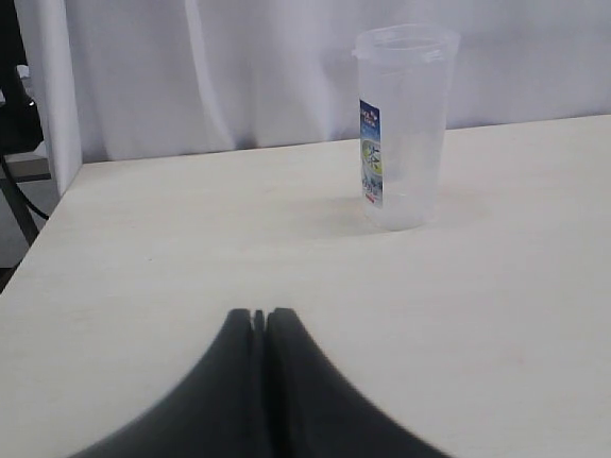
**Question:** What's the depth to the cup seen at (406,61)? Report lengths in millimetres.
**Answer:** The camera is 405 millimetres from the cup seen at (406,61).

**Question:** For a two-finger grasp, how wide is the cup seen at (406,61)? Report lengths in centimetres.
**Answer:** About 7.2 centimetres, judging by the image.

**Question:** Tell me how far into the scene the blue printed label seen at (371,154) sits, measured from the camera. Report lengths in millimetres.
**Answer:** Its depth is about 469 millimetres.

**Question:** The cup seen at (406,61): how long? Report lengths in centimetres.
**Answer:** Somewhere around 18.0 centimetres.

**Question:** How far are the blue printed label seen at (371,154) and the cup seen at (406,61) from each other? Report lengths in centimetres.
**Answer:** Estimated: 9.1 centimetres.

